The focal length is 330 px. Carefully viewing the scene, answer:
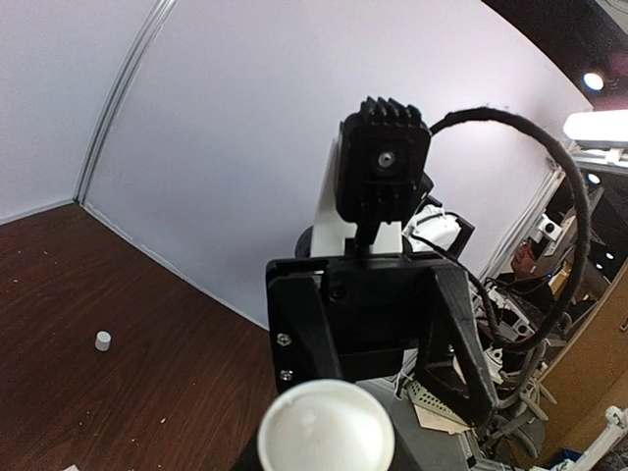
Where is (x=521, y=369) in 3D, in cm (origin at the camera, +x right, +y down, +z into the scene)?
(122.6, 76.5, 169.2)

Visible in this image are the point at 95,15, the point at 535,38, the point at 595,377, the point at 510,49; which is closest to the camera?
the point at 95,15

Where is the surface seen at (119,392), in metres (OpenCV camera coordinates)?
(-0.299, 0.217, 0.390)

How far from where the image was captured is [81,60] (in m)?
0.502

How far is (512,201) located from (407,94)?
349 mm

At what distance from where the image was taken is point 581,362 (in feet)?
6.595

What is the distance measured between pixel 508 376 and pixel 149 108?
219.2cm

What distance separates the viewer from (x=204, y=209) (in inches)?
29.49

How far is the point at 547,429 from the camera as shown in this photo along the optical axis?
1.939 m

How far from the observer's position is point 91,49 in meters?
0.509

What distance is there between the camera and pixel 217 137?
703 mm

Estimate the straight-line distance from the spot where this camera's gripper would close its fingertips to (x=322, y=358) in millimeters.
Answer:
26

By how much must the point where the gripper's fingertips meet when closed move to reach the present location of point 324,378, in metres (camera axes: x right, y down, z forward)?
(-0.001, -0.007, 0.016)

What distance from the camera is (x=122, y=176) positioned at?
73.9 cm

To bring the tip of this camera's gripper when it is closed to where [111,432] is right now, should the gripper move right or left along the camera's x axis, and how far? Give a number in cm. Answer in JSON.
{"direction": "left", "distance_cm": 28.2}

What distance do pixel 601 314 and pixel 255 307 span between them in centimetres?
282.4

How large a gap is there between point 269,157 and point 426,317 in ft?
2.028

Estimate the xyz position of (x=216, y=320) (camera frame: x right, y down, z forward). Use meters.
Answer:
(-0.231, 0.163, 0.680)

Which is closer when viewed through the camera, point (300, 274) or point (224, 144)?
point (300, 274)

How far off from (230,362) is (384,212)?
54.9 cm

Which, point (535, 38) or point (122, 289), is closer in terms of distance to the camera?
point (122, 289)

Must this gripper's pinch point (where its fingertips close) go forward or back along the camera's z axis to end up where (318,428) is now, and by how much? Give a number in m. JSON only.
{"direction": "back", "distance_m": 0.034}

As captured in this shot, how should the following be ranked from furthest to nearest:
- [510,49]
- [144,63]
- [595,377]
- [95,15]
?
1. [595,377]
2. [144,63]
3. [510,49]
4. [95,15]

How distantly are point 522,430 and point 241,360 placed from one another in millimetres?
1895

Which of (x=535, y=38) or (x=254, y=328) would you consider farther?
(x=535, y=38)

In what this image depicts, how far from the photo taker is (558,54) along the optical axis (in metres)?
1.944

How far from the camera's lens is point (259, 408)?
1.740ft
